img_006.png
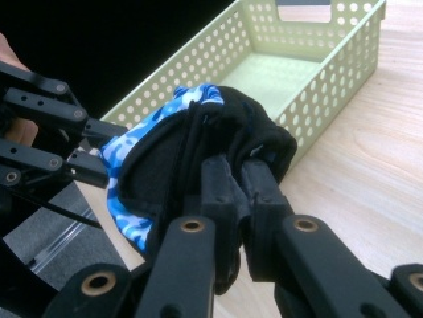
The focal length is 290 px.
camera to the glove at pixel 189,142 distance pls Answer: 97 mm
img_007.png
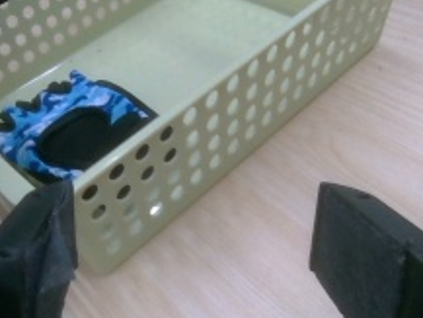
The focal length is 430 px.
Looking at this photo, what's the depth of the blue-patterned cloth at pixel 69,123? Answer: 274 mm
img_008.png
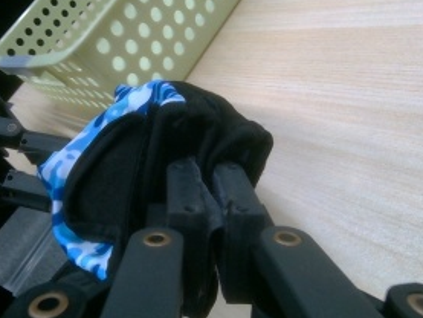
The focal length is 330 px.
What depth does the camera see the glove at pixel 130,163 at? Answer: 104 mm
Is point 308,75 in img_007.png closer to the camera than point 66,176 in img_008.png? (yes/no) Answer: no
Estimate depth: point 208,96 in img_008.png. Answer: 113 mm
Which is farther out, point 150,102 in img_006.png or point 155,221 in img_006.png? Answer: point 150,102 in img_006.png
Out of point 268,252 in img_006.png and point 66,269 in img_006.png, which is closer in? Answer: point 268,252 in img_006.png
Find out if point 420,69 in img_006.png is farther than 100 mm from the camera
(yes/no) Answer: yes
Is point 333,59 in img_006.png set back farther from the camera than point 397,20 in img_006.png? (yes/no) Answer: no
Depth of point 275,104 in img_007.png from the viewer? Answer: 262 mm
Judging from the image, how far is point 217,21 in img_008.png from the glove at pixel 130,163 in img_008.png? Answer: 200 mm
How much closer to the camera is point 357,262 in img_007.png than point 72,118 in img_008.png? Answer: 234 mm
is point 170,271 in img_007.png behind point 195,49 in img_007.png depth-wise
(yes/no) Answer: no
